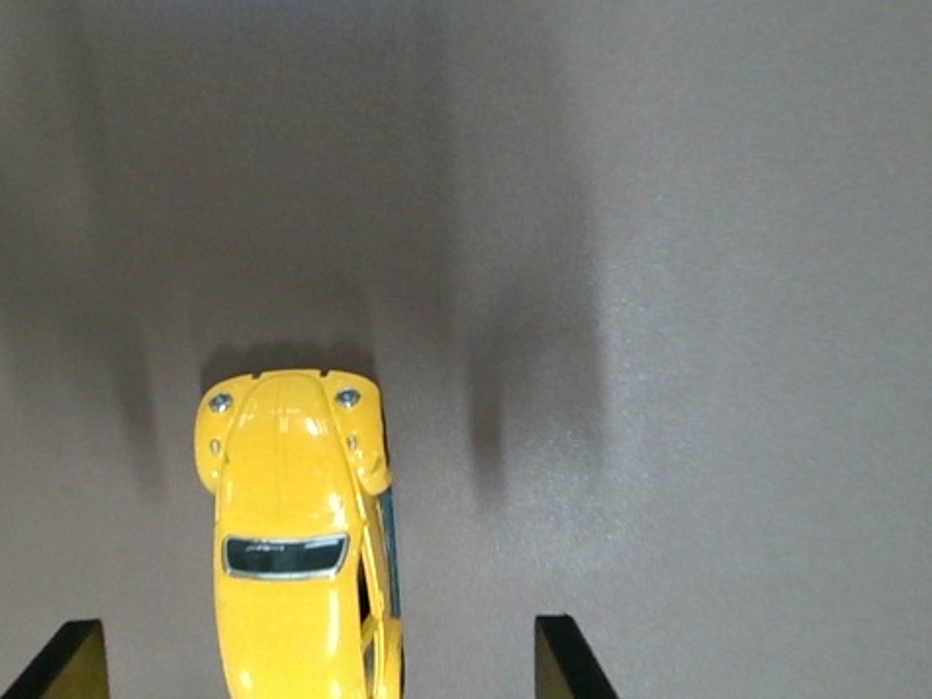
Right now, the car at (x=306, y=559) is 16 mm from the gripper tips.
